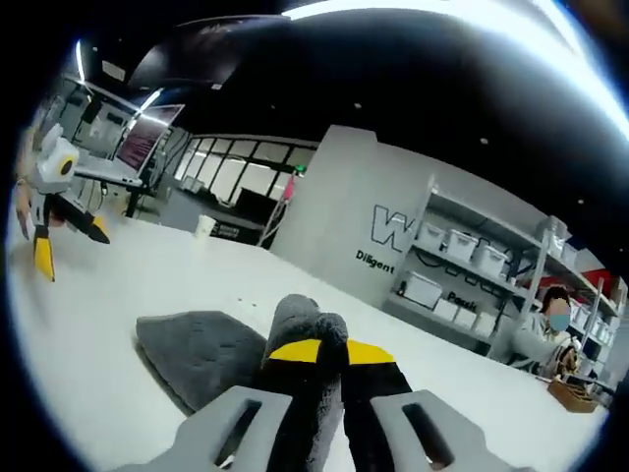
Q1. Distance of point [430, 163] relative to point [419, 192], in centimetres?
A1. 49.0

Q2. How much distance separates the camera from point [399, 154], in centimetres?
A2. 261.4

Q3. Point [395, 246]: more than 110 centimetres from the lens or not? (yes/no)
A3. yes

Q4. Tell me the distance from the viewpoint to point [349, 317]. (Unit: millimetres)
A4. 621

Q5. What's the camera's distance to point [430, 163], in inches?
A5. 96.8

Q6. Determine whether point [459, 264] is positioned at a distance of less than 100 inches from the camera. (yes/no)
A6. yes

